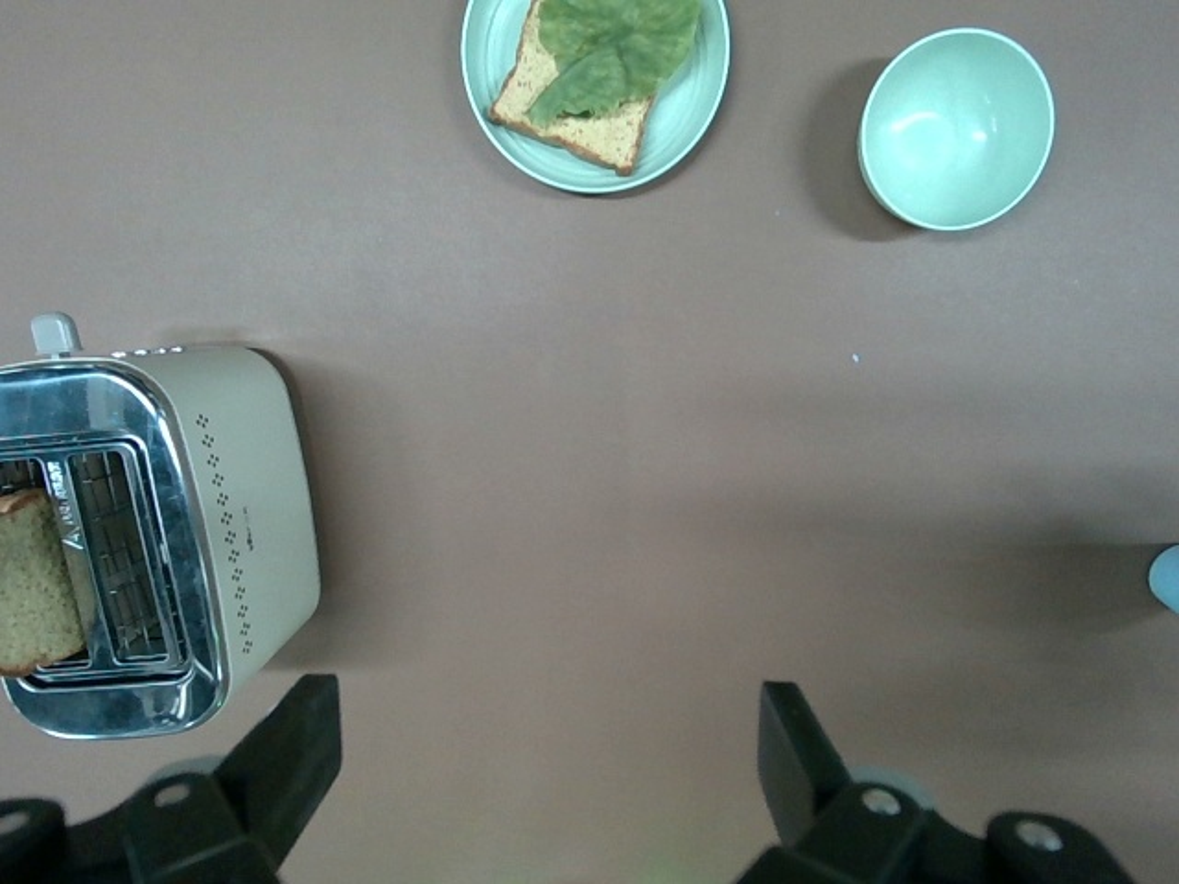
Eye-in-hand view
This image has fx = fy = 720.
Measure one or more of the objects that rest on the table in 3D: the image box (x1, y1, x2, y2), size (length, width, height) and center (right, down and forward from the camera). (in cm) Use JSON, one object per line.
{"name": "light blue round object", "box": [858, 28, 1054, 230], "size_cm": [13.0, 12.9, 4.2], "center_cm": [26.6, -22.7, 52.7]}

